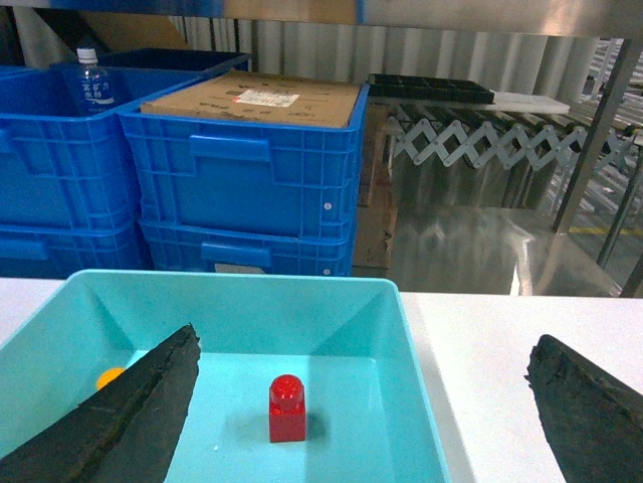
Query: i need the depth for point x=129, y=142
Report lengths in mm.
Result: 541 mm
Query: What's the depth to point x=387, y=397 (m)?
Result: 0.372 m
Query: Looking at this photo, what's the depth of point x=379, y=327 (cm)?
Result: 41.4 cm
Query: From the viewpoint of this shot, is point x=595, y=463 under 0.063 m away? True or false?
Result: false
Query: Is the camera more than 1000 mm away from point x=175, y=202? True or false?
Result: false
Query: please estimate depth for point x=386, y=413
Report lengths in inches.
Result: 14.7 in
